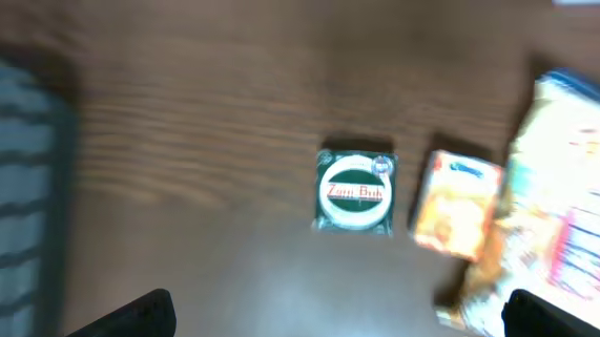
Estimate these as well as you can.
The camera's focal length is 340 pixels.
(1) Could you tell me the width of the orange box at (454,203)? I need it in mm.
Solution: 57 mm
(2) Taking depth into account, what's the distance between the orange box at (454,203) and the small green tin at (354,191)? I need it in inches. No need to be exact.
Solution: 3 in
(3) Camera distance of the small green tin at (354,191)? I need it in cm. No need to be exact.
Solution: 27 cm
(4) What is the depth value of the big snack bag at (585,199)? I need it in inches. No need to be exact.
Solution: 10 in
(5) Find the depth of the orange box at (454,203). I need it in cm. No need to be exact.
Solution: 26 cm
